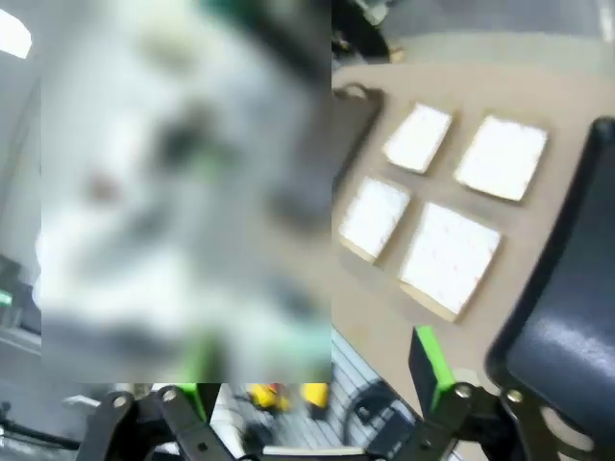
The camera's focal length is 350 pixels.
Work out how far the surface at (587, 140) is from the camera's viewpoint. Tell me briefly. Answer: 13.7 inches or so.
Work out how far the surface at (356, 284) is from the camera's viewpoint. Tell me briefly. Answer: 25.4 inches or so.
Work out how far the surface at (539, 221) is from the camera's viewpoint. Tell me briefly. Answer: 15.9 inches or so.
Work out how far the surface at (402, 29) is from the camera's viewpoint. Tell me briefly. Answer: 99.1 inches or so.
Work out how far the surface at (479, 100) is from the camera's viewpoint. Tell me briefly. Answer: 21.7 inches or so.
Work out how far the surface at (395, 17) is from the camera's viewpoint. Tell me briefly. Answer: 105.2 inches or so.
